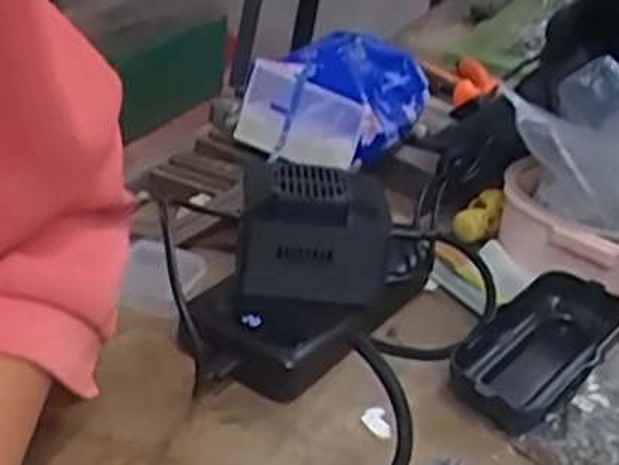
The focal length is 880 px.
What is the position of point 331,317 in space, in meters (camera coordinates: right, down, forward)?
(0.011, 0.041, 0.433)

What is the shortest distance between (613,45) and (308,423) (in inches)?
10.80

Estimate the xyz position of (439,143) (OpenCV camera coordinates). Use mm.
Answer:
(94, -64, 640)

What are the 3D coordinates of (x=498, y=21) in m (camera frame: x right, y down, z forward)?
(0.215, -0.240, 1.014)

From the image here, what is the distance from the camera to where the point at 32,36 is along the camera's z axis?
10.47 inches

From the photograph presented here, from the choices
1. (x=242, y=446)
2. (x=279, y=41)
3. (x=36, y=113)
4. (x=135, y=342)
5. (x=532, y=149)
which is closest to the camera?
(x=36, y=113)

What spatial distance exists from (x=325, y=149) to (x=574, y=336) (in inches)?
7.52

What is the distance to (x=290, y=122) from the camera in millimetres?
565

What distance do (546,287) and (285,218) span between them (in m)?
0.156

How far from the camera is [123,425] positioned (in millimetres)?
389

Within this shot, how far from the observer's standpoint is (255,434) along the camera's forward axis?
400mm

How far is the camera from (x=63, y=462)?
0.368 m

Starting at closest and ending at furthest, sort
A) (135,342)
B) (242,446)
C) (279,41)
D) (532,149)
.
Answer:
(242,446), (135,342), (532,149), (279,41)

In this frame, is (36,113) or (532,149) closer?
(36,113)

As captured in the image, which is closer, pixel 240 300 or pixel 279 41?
pixel 240 300

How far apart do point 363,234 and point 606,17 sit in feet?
0.679

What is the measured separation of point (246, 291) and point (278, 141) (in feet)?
0.514

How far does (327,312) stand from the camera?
43.4 cm

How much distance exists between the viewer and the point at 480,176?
0.568 metres

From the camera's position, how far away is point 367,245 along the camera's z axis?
17.65 inches

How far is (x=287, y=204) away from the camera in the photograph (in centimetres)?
42.9

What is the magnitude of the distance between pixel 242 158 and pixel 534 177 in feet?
0.626

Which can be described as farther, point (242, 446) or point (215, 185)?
point (215, 185)
